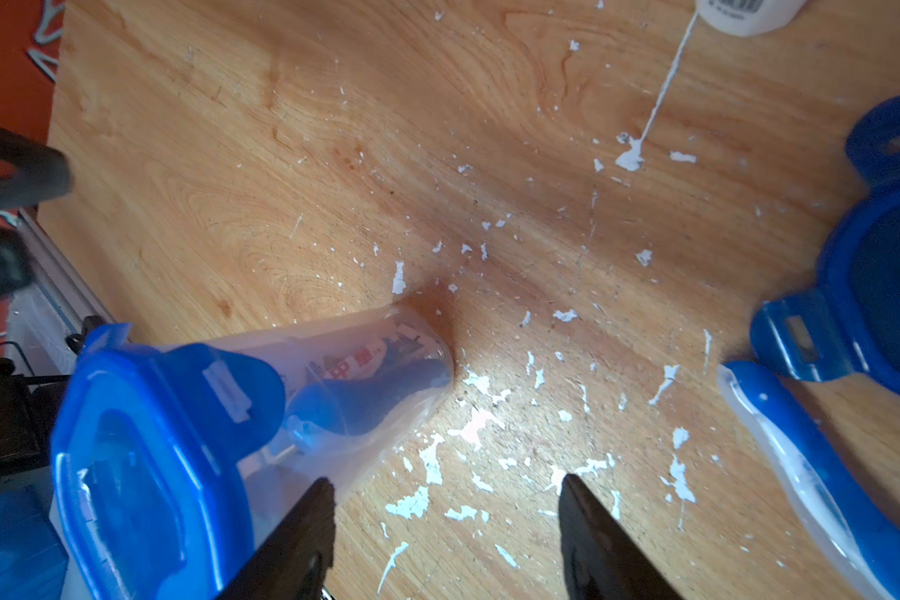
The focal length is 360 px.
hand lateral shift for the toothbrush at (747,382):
Right 12.0 cm.
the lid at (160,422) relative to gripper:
Left 6.9 cm / up 2.3 cm / forward 0.1 cm.
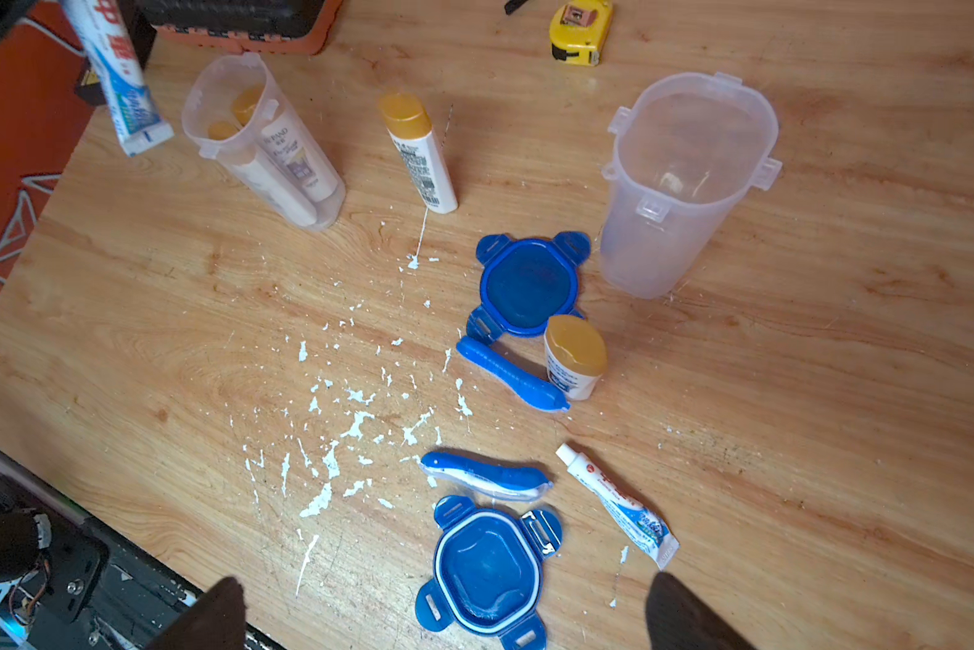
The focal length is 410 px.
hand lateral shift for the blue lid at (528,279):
Right 7.0 cm.
